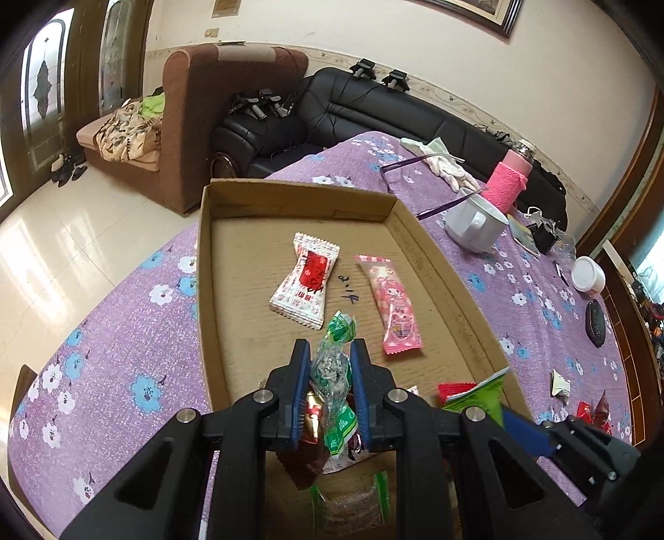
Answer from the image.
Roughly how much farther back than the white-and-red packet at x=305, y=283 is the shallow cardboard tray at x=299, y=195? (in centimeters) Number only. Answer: 5.2
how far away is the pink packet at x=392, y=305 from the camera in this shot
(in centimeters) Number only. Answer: 18.4
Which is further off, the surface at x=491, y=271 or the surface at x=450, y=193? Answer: surface at x=450, y=193
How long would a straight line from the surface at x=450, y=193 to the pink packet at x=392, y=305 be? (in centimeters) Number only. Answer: 38.2
